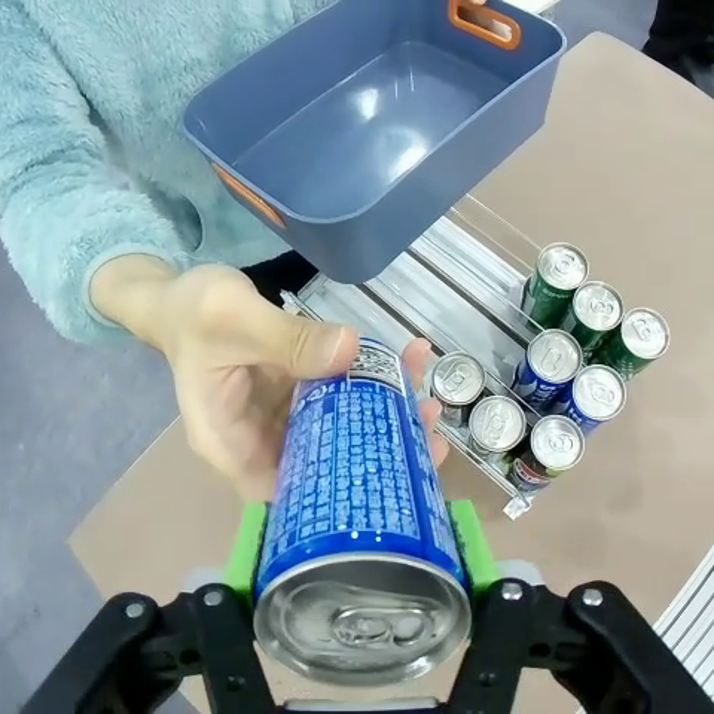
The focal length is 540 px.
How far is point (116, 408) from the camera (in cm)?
163.2
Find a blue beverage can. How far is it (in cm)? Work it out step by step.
Pixel: (360, 476)
Edges: (268, 517), (444, 507)
Size in pixels = sqrt((444 - 268)^2 + (517 - 507)^2) = 176 px
True size: about 4.2 cm
Distance = focal length * true size / size in pixels = 540 * 4.2 / 176 = 12.9 cm
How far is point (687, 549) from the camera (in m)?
0.520
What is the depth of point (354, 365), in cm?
19.4
